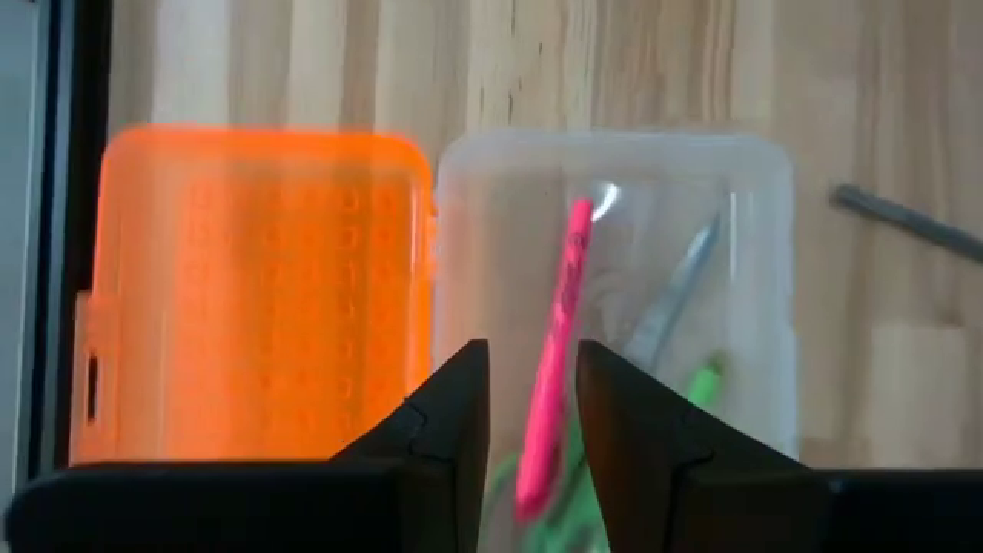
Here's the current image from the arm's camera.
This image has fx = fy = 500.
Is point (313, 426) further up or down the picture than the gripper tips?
down
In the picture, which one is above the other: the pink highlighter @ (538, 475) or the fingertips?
the fingertips
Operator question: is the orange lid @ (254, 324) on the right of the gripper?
no
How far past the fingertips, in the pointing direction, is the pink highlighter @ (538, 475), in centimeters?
6.5
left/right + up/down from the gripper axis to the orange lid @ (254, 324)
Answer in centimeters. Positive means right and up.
(-12.1, -4.1)
